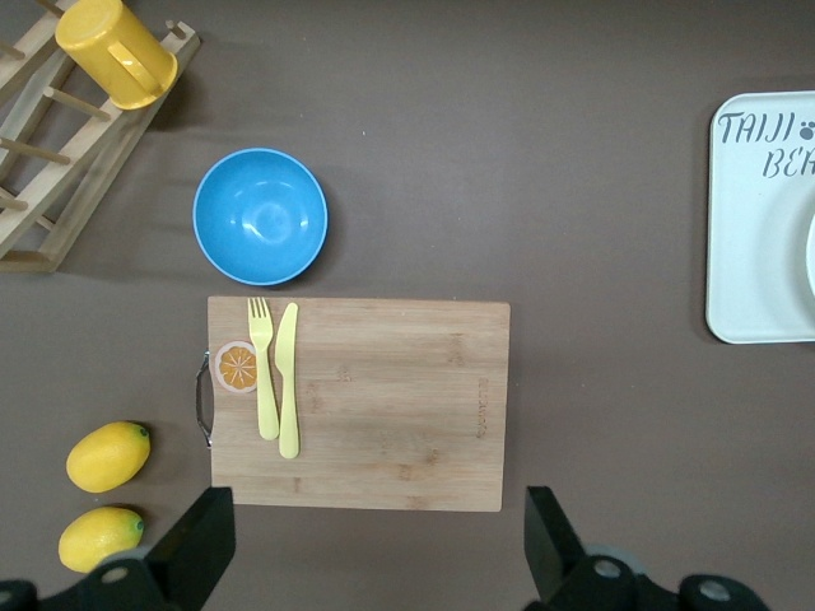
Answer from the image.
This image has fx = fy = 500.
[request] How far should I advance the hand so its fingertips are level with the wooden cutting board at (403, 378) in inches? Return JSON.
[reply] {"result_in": 14.9}
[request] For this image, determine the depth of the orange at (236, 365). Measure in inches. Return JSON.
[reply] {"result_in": 21.4}
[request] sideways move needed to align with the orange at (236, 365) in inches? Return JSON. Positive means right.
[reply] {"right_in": -7.2}
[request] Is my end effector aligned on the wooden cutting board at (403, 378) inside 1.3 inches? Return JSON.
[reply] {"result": false}
